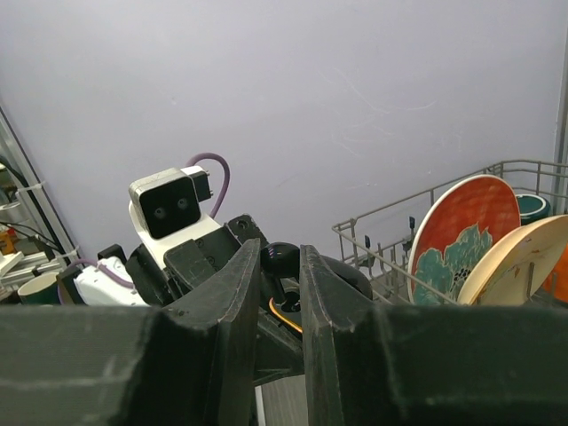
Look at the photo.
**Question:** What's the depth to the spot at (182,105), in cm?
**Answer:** 58 centimeters

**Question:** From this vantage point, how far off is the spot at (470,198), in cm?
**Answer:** 45 centimeters

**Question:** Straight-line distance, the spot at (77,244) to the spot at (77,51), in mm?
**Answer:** 336 millimeters

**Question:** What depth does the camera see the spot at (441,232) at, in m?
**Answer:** 0.45 meters

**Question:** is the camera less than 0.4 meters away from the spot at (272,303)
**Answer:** Yes

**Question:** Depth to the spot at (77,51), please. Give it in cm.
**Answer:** 53 centimeters

